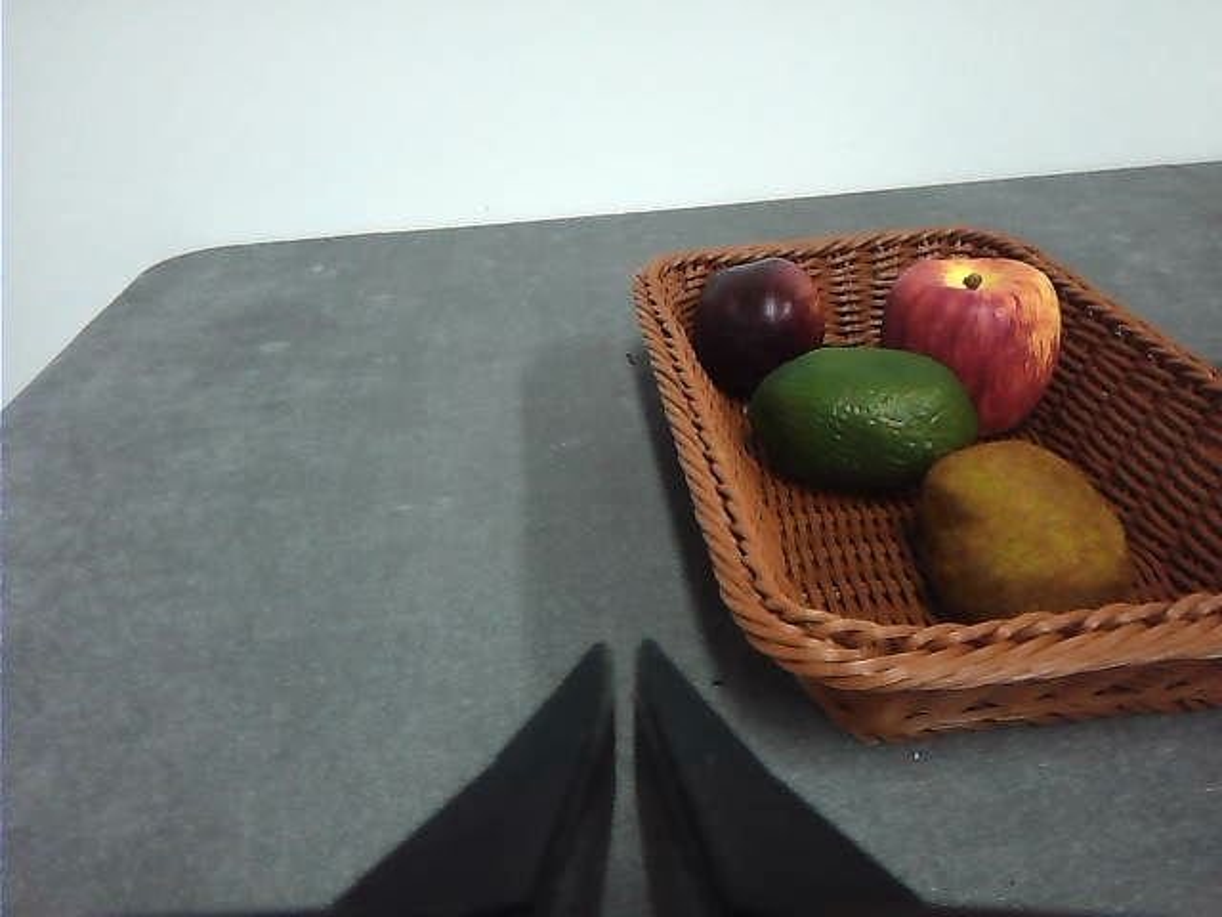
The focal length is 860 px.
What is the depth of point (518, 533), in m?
0.350
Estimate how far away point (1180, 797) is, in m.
0.236
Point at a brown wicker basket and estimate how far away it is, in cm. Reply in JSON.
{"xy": [816, 572], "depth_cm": 30.5}
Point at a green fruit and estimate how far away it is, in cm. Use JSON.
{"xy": [863, 419], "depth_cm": 31.5}
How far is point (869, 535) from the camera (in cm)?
32.0
